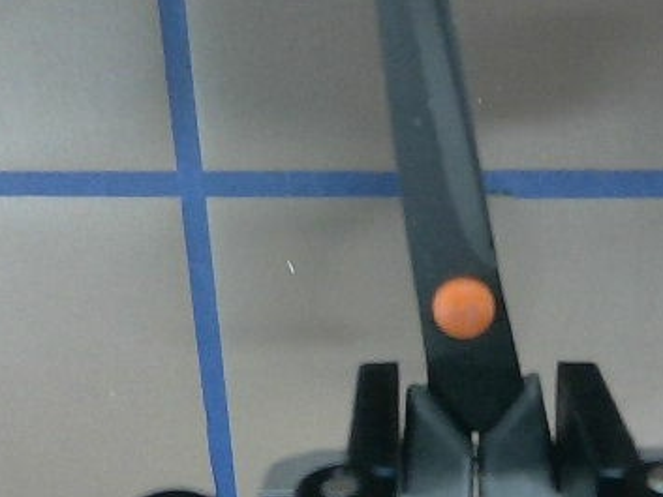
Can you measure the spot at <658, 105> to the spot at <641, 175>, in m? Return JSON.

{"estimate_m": 0.024}

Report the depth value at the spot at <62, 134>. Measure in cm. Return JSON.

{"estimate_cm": 33.0}

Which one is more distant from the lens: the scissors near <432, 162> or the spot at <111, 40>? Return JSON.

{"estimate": "spot at <111, 40>"}

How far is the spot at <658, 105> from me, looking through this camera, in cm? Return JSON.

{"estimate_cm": 28.0}

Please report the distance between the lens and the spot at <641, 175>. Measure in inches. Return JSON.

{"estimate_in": 11.3}

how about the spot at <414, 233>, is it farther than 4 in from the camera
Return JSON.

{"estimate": true}

